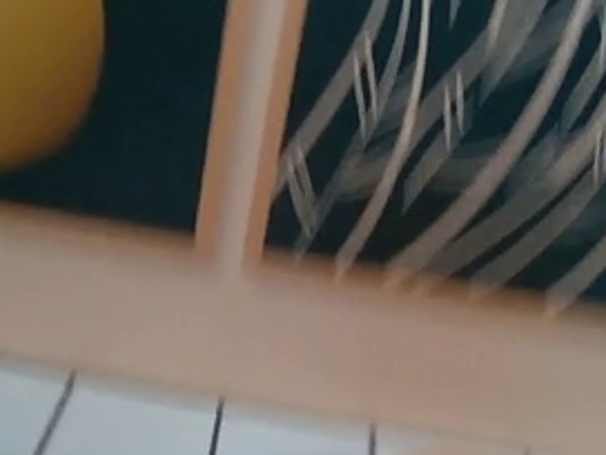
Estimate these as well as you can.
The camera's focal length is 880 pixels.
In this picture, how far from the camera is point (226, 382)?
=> About 576 millimetres from the camera.
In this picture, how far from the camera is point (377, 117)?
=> About 507 millimetres from the camera.
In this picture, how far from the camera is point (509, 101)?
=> About 502 millimetres from the camera.
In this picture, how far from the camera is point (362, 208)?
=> About 529 millimetres from the camera.
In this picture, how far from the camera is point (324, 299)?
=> About 552 millimetres from the camera.
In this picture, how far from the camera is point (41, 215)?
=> About 534 millimetres from the camera.
